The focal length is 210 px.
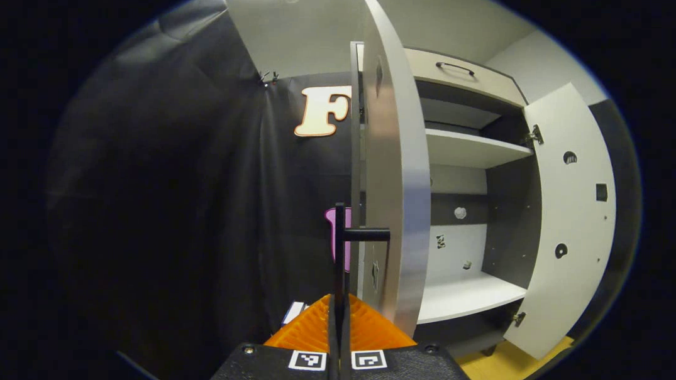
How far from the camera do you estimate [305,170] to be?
28.23 inches

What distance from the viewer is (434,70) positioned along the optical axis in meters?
0.238

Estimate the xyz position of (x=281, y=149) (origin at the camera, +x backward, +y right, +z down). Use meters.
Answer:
(-0.721, -0.211, -0.174)

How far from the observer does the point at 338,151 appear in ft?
2.358

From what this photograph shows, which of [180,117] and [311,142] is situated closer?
[180,117]

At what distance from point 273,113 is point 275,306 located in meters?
0.911

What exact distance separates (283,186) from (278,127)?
0.884ft

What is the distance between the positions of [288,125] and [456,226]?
0.689 m

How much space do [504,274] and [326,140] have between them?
72.6 centimetres

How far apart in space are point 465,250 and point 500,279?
0.140m

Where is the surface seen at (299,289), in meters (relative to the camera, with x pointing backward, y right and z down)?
(-0.690, -0.153, 0.443)

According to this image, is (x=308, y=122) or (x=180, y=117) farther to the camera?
(x=308, y=122)

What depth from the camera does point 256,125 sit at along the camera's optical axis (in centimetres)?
74.8

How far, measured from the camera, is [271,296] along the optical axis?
2.247 ft

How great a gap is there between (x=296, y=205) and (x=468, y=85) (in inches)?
25.57

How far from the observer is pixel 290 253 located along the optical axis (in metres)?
0.699

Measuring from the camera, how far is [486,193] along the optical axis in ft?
1.416

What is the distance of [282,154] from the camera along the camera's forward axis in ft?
2.363

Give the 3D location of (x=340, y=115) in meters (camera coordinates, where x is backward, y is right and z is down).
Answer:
(-0.734, 0.009, -0.332)

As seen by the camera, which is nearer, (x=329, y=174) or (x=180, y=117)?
(x=180, y=117)

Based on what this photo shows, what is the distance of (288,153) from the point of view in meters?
0.721
